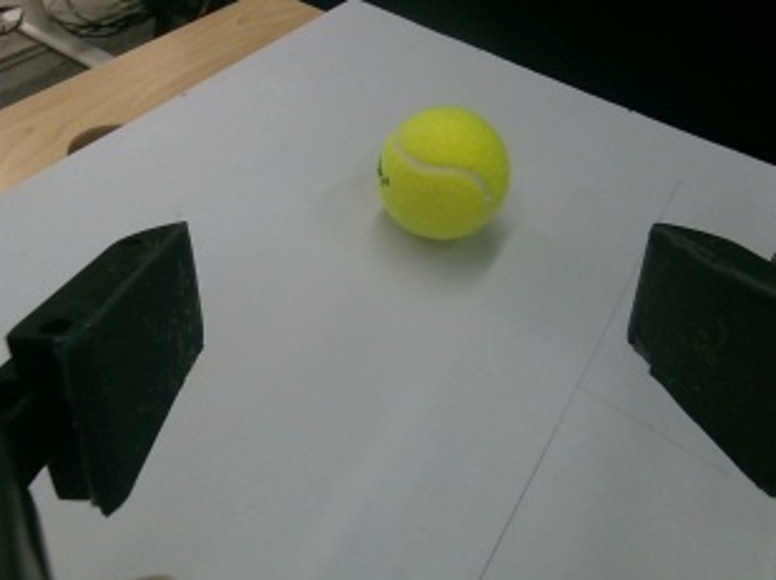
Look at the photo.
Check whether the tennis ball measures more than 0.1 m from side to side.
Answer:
no
